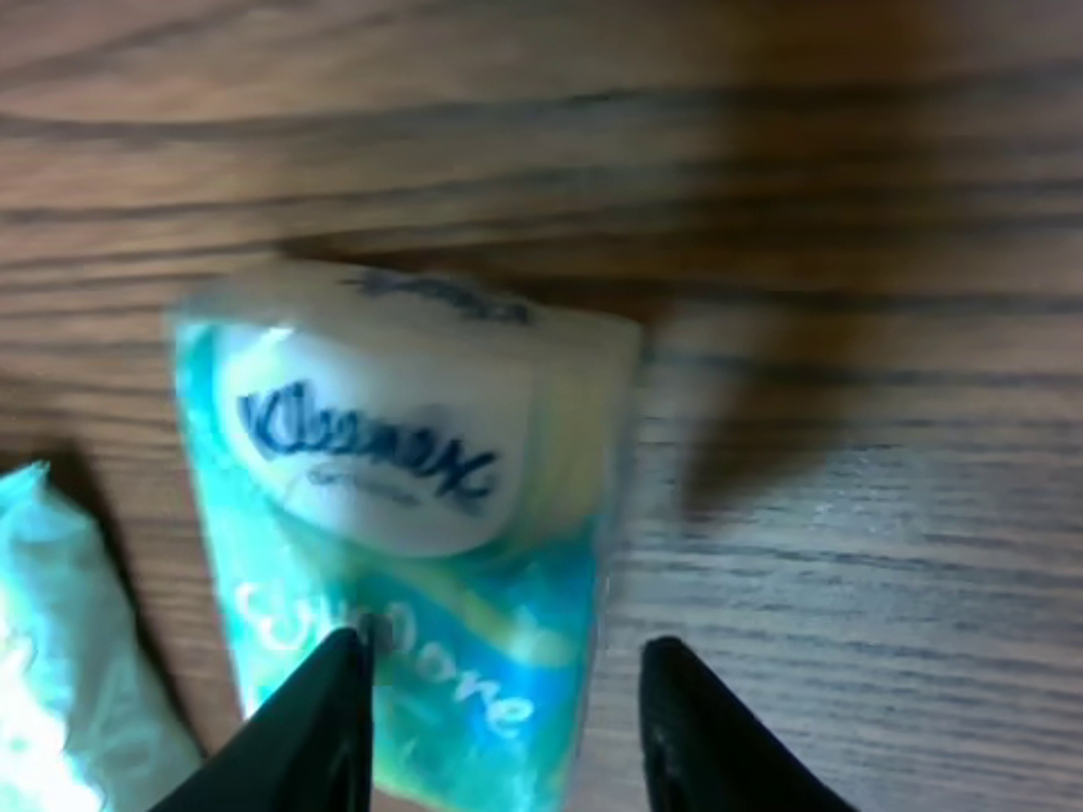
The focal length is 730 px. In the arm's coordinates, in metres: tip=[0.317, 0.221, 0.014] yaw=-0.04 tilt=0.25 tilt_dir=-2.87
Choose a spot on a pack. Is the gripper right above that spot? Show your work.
Pack: at (402, 519)
Going straight down, the gripper lands at: (529, 669)
Offset right in the image ≈ -0.014 m
Offset up in the image ≈ 0.022 m
Image right, in the arm's axes = (cos(yaw), sin(yaw)) = (cos(-0.04), sin(-0.04)) = (0.999, -0.040)
Image up, in the arm's axes = (-sin(yaw), cos(yaw)) = (0.040, 0.999)
Move = offset right × image right + offset up × image up = -0.014 × (0.999, -0.040) + 0.022 × (0.040, 0.999) = (-0.013, 0.023) m
New position = tip + move = (0.317, 0.221) + (-0.013, 0.023) = (0.304, 0.244) m
Distance to move = √((-0.013)² + 0.023²) = 0.026 m
Lined up (within 0.02 m)? 0.026 ≥ 0.02, so no
